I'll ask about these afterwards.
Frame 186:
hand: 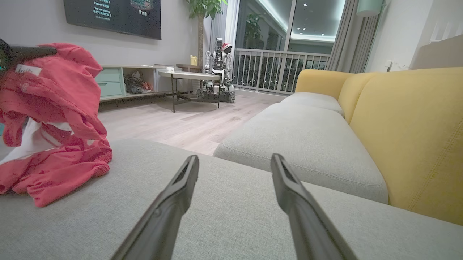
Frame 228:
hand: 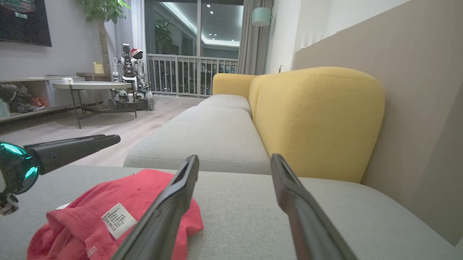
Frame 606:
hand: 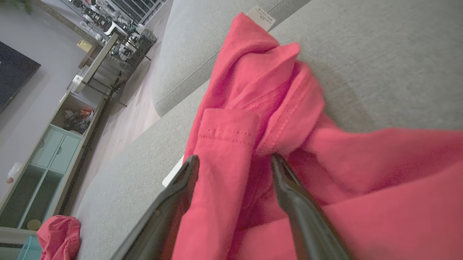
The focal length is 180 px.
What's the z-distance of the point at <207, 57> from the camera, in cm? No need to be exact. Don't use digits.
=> forty-two centimetres
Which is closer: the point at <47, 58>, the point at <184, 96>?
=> the point at <184, 96>
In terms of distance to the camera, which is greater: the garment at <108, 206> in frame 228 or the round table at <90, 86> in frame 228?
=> the round table
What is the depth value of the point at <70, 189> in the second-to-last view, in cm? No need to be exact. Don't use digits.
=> thirty-six centimetres
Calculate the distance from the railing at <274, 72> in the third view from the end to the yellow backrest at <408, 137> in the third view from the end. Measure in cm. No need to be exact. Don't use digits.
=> three hundred sixty-nine centimetres
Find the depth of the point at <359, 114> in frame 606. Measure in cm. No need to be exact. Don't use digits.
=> eleven centimetres
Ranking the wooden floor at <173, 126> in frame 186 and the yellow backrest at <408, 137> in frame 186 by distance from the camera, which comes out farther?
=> the wooden floor
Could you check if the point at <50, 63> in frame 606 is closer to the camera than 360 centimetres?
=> yes
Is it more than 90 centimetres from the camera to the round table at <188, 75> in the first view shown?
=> yes
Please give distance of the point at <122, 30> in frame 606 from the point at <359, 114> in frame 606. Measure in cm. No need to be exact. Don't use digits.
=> three hundred thirteen centimetres
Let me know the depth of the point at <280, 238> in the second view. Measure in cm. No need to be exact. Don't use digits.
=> twenty-eight centimetres
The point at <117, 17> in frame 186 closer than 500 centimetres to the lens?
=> yes
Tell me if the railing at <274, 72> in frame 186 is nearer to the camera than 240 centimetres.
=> no
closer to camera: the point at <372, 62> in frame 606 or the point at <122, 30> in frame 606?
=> the point at <372, 62> in frame 606
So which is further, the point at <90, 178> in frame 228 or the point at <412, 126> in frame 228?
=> the point at <412, 126> in frame 228
